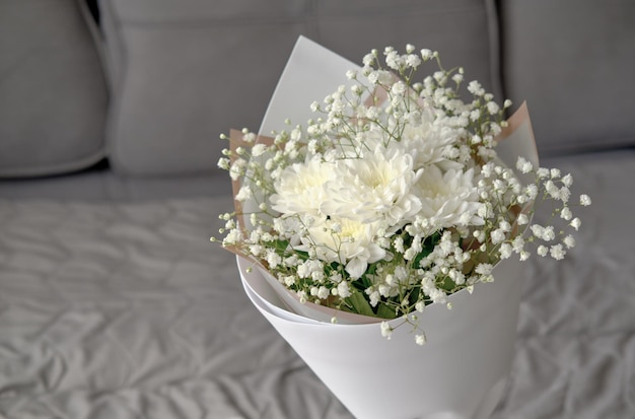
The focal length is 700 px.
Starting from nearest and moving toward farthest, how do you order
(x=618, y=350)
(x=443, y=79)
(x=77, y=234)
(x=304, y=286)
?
(x=304, y=286) < (x=443, y=79) < (x=618, y=350) < (x=77, y=234)

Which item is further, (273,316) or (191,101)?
(191,101)

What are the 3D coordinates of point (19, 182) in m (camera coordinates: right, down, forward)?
(-0.60, -0.05, 1.40)

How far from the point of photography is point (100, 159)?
1376mm

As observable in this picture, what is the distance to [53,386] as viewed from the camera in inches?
35.9

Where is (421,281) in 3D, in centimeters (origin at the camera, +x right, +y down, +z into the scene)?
(8, 6, 57)

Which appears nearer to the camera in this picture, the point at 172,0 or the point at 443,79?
the point at 443,79

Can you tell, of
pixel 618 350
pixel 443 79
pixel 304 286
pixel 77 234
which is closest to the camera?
pixel 304 286

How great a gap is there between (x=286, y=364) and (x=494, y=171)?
43 centimetres

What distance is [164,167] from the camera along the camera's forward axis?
1315 mm

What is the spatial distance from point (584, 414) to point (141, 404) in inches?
20.8

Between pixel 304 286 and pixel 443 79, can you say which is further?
pixel 443 79

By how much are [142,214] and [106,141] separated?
198mm

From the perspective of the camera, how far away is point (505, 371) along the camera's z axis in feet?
2.31

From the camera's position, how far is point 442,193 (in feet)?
1.90

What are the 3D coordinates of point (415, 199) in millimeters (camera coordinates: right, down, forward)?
(75, -8, 535)

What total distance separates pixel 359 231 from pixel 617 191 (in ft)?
2.68

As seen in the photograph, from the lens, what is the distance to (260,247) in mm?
586

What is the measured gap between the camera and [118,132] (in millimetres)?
1311

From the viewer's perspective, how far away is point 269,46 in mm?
1260

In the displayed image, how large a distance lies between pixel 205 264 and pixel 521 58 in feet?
2.29

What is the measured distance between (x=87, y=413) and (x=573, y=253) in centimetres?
73

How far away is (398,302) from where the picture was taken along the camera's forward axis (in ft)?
1.92
